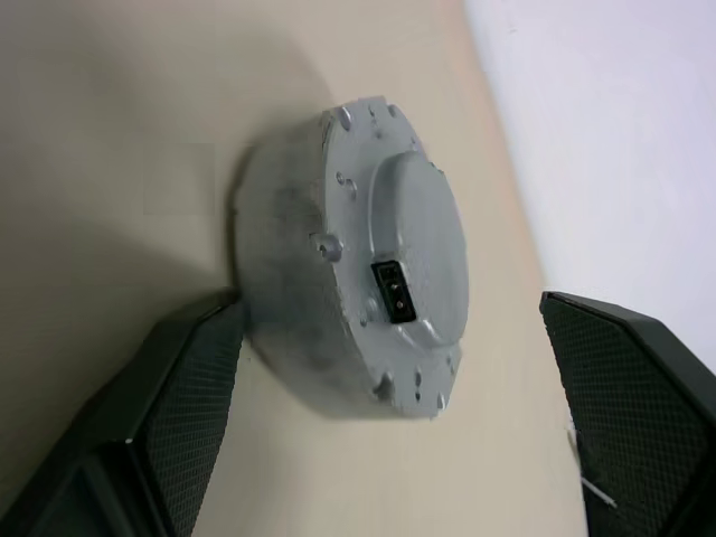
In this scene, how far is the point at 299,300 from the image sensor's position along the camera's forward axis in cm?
9.5

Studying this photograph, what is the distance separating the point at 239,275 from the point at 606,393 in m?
0.08

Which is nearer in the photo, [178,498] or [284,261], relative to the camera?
[178,498]

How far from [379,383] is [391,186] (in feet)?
0.15

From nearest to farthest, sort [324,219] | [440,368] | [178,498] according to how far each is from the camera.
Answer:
[178,498]
[324,219]
[440,368]

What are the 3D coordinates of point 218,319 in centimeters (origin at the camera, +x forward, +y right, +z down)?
(8.0, -2.5, 0.9)

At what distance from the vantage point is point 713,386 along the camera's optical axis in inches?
2.38

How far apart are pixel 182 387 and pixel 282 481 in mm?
52

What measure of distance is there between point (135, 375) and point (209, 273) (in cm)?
4.0

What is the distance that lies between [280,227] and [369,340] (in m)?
0.03

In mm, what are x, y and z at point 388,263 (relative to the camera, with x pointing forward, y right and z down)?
(102, 7, -1)

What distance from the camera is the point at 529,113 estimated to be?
0.47 meters

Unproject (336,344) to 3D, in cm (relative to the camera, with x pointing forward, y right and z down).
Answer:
(9.5, -0.4, 1.6)

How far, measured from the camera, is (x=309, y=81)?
0.15 m

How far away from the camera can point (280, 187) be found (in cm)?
9.5

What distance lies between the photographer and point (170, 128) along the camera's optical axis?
0.322 ft

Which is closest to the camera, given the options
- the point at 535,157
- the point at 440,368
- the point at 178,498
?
the point at 178,498

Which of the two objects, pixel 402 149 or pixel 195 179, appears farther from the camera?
pixel 402 149

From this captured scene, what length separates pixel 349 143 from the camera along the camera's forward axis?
99 millimetres

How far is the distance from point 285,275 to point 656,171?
1.625ft

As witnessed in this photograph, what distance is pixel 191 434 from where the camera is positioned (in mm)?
70

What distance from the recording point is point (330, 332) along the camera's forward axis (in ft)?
0.31
